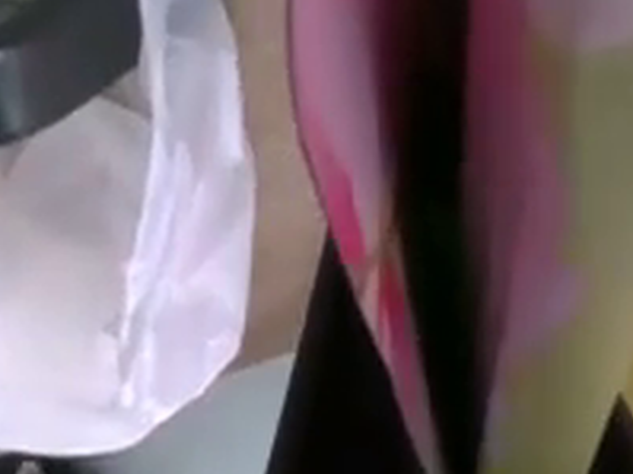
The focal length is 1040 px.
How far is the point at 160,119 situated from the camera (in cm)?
29.8

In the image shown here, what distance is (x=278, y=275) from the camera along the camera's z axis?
0.418 m

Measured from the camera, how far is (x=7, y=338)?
1.369 ft

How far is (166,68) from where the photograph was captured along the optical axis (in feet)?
1.016

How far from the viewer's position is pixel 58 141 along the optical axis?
16.40 inches

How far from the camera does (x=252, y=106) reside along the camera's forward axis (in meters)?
0.377

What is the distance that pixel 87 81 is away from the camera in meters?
0.313

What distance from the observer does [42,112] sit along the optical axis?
0.983 feet

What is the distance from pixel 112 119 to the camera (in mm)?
396
